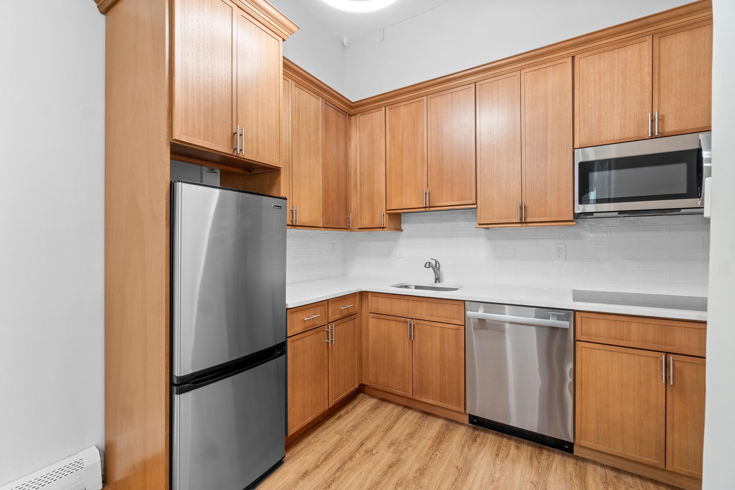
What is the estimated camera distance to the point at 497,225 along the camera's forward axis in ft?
8.31

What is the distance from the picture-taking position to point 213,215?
1557mm

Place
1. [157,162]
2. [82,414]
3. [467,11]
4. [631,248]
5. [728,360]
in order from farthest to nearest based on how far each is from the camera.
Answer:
1. [467,11]
2. [631,248]
3. [82,414]
4. [157,162]
5. [728,360]

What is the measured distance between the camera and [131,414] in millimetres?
1658

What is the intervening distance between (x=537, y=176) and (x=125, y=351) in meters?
2.76

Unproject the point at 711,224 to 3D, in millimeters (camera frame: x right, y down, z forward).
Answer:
(708, -42, 678)

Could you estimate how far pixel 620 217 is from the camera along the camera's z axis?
7.62 feet

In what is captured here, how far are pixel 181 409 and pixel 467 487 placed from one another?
152 centimetres

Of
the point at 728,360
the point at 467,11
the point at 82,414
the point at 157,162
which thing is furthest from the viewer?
the point at 467,11

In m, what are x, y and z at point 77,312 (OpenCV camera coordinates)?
(-1.55, 0.36, 1.77)

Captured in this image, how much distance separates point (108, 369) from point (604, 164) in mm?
3217

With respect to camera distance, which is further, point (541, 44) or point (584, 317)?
point (541, 44)

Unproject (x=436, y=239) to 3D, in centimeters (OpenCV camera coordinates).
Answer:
(65, -6, 309)

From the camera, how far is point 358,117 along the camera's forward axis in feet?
10.5

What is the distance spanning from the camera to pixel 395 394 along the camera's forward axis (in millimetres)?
2664

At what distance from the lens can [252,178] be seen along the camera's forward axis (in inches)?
86.5

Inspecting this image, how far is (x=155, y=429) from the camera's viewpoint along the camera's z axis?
151 centimetres

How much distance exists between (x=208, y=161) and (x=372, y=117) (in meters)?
1.68

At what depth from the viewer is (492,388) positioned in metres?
2.25

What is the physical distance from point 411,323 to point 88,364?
2.01 meters

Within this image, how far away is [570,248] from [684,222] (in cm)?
66
